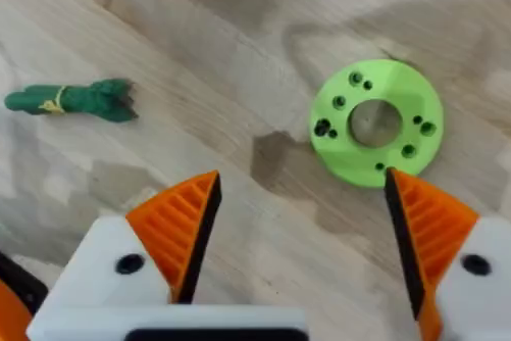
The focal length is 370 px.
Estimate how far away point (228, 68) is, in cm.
28.5
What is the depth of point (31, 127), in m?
0.34
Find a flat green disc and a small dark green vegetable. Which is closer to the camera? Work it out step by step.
Flat green disc: at (375, 122), depth: about 27.1 cm
Small dark green vegetable: at (69, 98), depth: about 29.8 cm
Depths: 27.1 < 29.8
Answer: flat green disc
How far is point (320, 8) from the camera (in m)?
0.26
